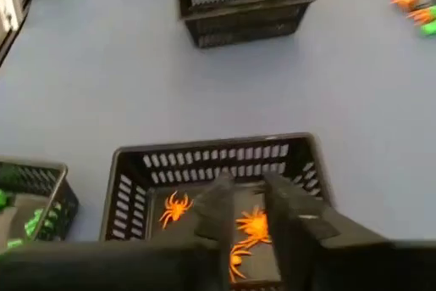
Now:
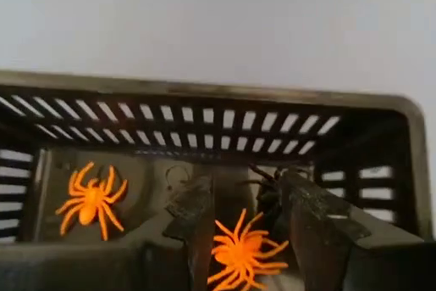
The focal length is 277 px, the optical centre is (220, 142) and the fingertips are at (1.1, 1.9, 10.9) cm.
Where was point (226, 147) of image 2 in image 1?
[242, 173]
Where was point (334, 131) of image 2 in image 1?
[289, 153]
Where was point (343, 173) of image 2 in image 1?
[300, 177]
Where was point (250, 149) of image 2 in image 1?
[253, 172]
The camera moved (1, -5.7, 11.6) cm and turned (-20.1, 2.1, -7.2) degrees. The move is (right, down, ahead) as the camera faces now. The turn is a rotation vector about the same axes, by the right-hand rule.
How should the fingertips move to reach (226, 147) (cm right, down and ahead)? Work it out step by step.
Match in image 1: (242, 173)
Lens distortion: small
Corrected for the turn = (242, 173) rotated by (20.1, -2.1, 7.2) degrees = (234, 77)
Disparity in y = 77 - 147 = -70 px
Pixels from centre = 77 - 142 = -65 px
Depth = (focal length * move down - pixels from centre * move ahead) / disparity = (277 * (-5.7) - (-65) * 11.6) / (-70) = (-1578.9 - (-754)) / (-70) = -824.9 / (-70) = 11.8 cm
Right of the camera = (x - centre x) * depth / focal length = (226 - 220) * 11.8 / 277 = 0.3 cm
Down from the camera = (y - centre y) * depth / focal length = (147 - 142) * 11.8 / 277 = 0.2 cm
From the fingertips = (right, down, depth) - fingertips = (0.3, 0.2, 11.8) - (1.1, 1.9, 10.9) = (-0.8, -1.7, 0.9) cm
Is that point where the fingertips would close? maybe
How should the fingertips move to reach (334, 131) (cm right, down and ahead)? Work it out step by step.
Match in image 1: (289, 153)
Lens distortion: small
Corrected for the turn = (289, 153) rotated by (20.1, -2.1, 7.2) degrees = (285, 62)
Disparity in y = 62 - 131 = -69 px
Pixels from centre = 62 - 142 = -80 px
Depth = (focal length * move down - pixels from centre * move ahead) / disparity = (277 * (-5.7) - (-80) * 11.6) / (-69) = (-1578.9 - (-928)) / (-69) = -650.9 / (-69) = 9.4 cm
Right of the camera = (x - centre x) * depth / focal length = (334 - 220) * 9.4 / 277 = 3.9 cm
Down from the camera = (y - centre y) * depth / focal length = (131 - 142) * 9.4 / 277 = -0.4 cm
From the fingertips = (right, down, depth) - fingertips = (3.9, -0.4, 9.4) - (1.1, 1.9, 10.9) = (2.8, -2.3, -1.5) cm
Is that point where the fingertips would close? no
